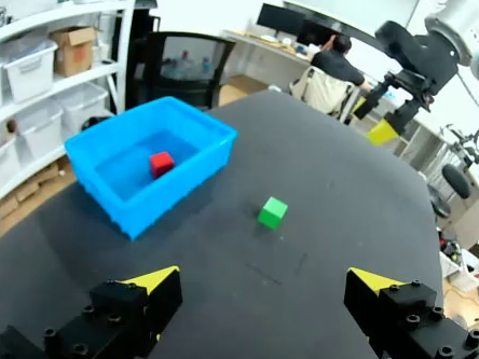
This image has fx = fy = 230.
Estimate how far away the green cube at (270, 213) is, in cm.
34.1
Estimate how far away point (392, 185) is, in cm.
56.9
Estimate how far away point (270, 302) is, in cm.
24.9
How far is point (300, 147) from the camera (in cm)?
54.8
